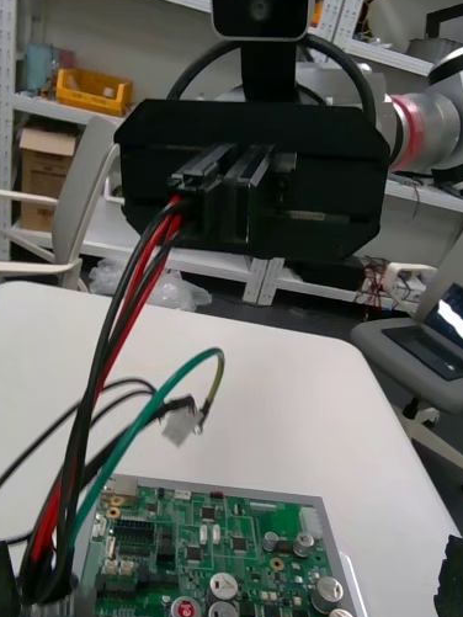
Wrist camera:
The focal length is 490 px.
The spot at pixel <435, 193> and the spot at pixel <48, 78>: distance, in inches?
My estimate is 84.0 in.
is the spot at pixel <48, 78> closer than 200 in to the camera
Yes.
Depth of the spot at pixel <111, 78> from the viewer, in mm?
Roughly 2649 mm.
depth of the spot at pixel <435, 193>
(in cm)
Estimated at 273.2 cm.
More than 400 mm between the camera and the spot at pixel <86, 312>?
Yes.
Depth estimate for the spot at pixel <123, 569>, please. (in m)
Maybe 0.300 m.
